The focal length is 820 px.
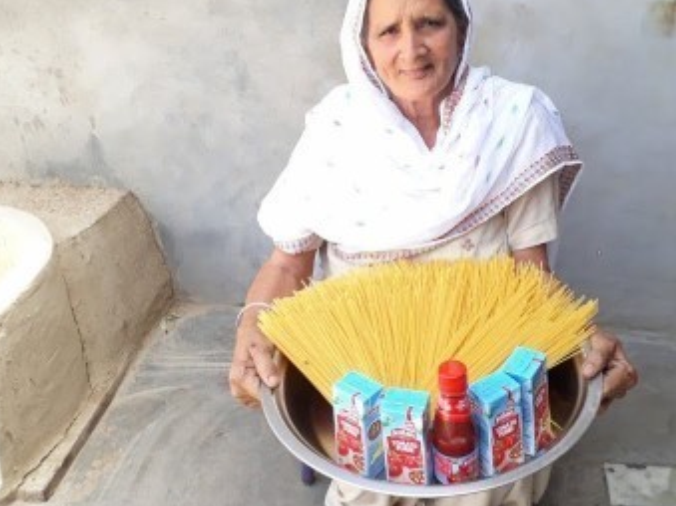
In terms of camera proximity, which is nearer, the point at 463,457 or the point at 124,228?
the point at 463,457

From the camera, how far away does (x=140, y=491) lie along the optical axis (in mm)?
2353

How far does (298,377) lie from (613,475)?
1.11 meters

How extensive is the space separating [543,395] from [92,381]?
5.48ft

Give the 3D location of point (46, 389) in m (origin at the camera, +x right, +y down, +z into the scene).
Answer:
(-0.82, 0.39, 2.41)

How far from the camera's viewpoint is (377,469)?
56.0 inches

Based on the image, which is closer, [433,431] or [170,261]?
[433,431]

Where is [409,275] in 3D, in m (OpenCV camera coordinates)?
(0.15, 0.05, 1.68)

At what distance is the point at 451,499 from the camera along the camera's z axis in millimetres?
1836

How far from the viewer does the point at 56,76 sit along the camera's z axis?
2709 mm

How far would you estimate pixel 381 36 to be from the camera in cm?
171

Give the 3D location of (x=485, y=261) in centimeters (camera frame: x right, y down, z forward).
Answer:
(31, 2, 172)

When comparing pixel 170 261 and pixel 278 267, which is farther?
pixel 170 261

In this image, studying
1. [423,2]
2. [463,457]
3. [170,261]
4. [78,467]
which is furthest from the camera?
[170,261]

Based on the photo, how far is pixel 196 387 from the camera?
2.72m

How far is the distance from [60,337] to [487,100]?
56.0 inches

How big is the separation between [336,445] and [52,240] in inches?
50.8

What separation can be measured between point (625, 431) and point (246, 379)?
1.33m

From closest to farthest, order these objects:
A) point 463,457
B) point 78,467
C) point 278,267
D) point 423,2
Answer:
point 463,457 < point 423,2 < point 278,267 < point 78,467

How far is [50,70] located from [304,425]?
169cm

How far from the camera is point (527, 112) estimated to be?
1818mm

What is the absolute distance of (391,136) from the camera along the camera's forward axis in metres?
1.82

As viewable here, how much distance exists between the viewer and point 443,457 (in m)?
1.38
